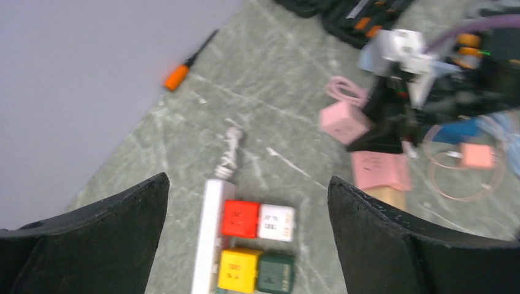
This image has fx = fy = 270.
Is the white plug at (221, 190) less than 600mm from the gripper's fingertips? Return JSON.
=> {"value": true}
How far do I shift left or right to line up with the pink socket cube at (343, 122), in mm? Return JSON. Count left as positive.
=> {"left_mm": -111}
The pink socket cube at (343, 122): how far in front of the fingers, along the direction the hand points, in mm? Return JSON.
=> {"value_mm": 156}
